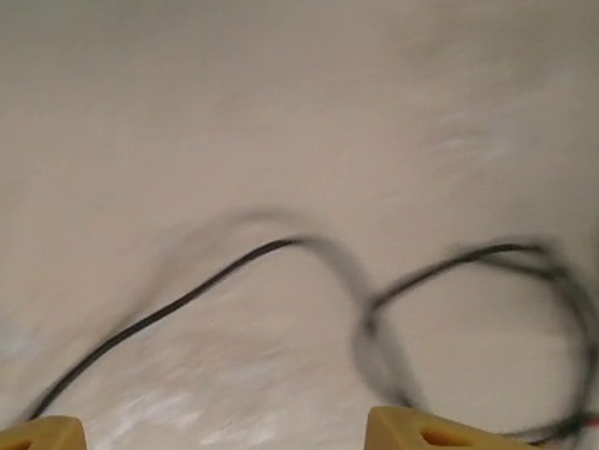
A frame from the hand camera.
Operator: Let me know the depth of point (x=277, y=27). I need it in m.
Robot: Around 0.264 m
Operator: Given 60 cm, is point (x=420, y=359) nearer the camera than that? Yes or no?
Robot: Yes
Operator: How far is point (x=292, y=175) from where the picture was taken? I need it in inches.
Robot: Around 10.4 in
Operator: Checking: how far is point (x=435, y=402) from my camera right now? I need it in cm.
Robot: Around 28.8 cm
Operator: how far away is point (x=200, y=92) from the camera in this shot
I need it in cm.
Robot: Around 25.2 cm
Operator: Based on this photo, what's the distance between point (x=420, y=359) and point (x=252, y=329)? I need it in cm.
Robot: Around 7.6 cm
